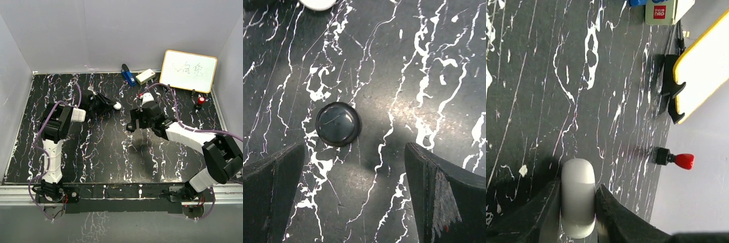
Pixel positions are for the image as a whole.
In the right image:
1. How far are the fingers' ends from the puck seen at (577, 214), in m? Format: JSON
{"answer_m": 0.018}
